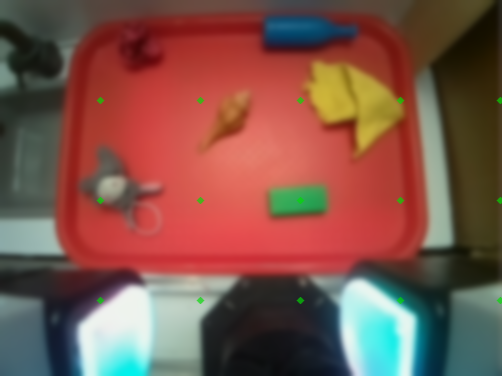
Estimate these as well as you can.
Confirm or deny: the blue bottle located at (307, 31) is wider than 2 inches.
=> No.
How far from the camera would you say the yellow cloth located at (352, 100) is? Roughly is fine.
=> 11 inches.
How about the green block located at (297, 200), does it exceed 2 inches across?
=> No.
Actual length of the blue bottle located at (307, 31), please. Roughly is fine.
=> 4 inches.
